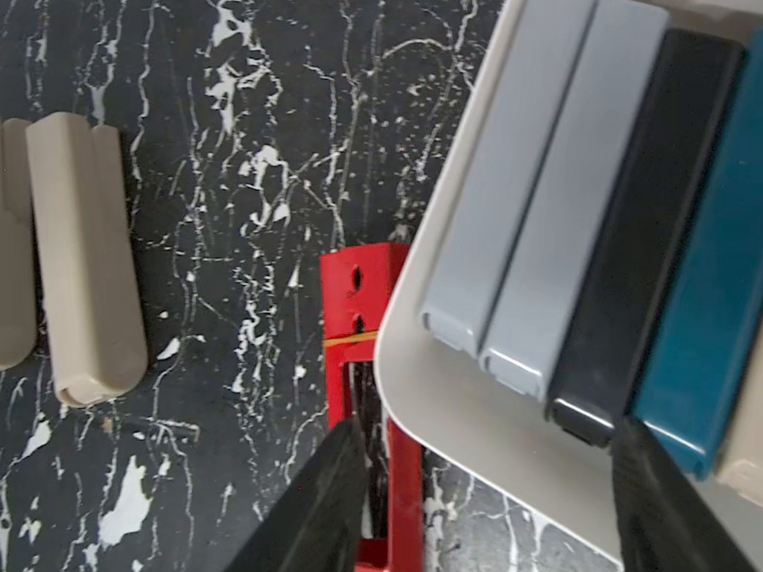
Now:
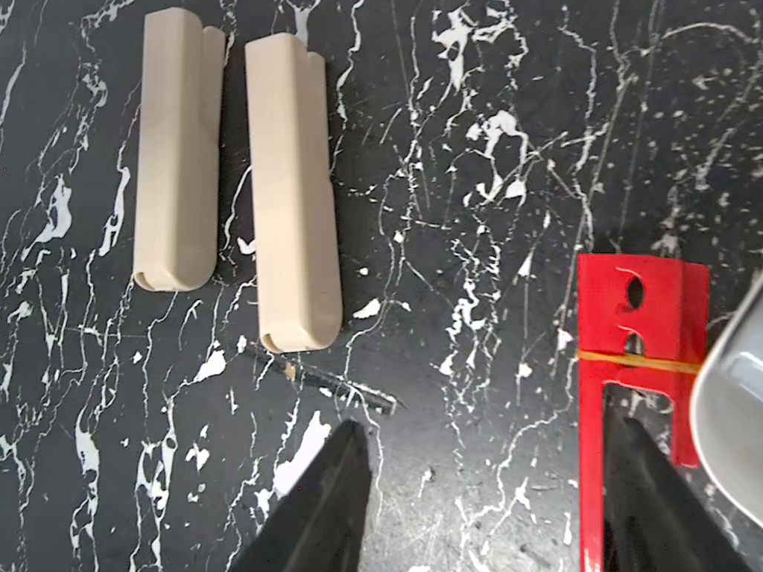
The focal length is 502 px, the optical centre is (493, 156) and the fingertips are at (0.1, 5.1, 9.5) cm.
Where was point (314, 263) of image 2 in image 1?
[104, 315]
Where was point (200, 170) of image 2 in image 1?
[8, 253]
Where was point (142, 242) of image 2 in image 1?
out of view
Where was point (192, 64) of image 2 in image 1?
out of view
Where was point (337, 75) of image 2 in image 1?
[130, 141]
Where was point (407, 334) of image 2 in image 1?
[203, 364]
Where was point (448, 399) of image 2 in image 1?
[240, 414]
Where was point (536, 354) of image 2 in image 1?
[308, 355]
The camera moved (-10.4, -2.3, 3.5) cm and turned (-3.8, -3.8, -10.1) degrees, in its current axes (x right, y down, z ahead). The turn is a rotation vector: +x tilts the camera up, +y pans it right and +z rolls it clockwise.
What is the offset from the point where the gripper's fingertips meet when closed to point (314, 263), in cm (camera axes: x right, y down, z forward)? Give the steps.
In image 1: (104, 315)
Lens distortion: small
With the camera's turn undone = (104, 315) rotated by (3.8, 3.8, 10.1) degrees = (142, 210)
Shift in x = 142 − 314 = -172 px
Pixels from centre = 142 − 493 = -351 px
Depth = (focal length × move right − pixels from centre × move ahead) ÷ shift = (502 × (-10.4) − (-351) × 3.5) ÷ (-172) = (-5220.8 − (-1228.5)) ÷ (-172) = -3992.3 ÷ (-172) = 23.2 cm
Right of the camera ≈ -8.3 cm
Down from the camera ≈ 4.6 cm
From the fingertips = (right, down, depth) − fingertips = (-8.3, 4.6, 23.2) − (0.1, 5.1, 9.5) = (-8.4, -0.5, 13.7) cm
Between the fingers? no
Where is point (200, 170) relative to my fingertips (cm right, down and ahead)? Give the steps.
In image 1: (8, 253)
Lens distortion: small
With the camera's turn undone = (8, 253) rotated by (3.8, 3.8, 10.1) degrees = (65, 136)
Shift in x = 65 − 200 = -135 px
Pixels from centre = 65 − 493 = -428 px
Depth = (focal length × move right − pixels from centre × move ahead) ÷ shift = (502 × (-10.4) − (-428) × 3.5) ÷ (-135) = (-5220.8 − (-1498)) ÷ (-135) = -3722.8 ÷ (-135) = 27.6 cm
Right of the camera = (x − centre x) × depth ÷ focal length = (200 − 493) × 27.6 ÷ 502 = -16.1 cm
Down from the camera = (y − centre y) × depth ÷ focal length = (170 − 156) × 27.6 ÷ 502 = 0.8 cm
From the fingertips = (right, down, depth) − fingertips = (-16.1, 0.8, 27.6) − (0.1, 5.1, 9.5) = (-16.2, -4.3, 18.1) cm
Between the fingers? no
